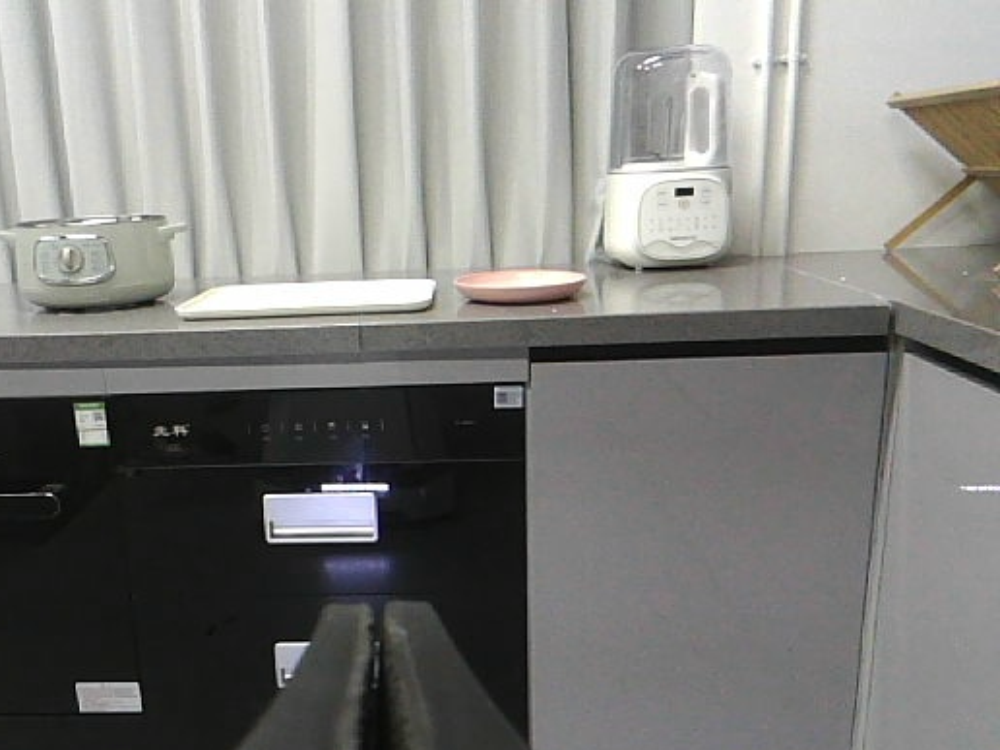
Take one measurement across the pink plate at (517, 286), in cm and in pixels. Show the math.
True span ≈ 17.4 cm
Edge pixels: (458, 286), (580, 286)
Span in the image = 580 − 458 = 122 px
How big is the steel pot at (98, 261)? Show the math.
True span ≈ 23.4 cm
Edge pixels: (16, 261), (171, 261)
Span in the image = 171 − 16 = 155 px
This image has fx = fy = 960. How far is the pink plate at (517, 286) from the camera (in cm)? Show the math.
Depth = focal length × true span ÷ span in the image = 960 × 17.4 ÷ 122 = 136.9 cm
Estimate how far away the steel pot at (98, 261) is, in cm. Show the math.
Depth = focal length × true span ÷ span in the image = 960 × 23.4 ÷ 155 = 144.9 cm
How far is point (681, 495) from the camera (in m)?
1.32
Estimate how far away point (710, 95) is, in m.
1.60
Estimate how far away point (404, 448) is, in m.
1.34
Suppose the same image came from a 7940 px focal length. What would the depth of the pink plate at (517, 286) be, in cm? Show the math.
Depth = focal length × true span ÷ span in the image = 7940 × 17.4 ÷ 122 = 1132.4 cm
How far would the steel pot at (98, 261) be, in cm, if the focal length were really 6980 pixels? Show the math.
Depth = focal length × true span ÷ span in the image = 6980 × 23.4 ÷ 155 = 1053.8 cm
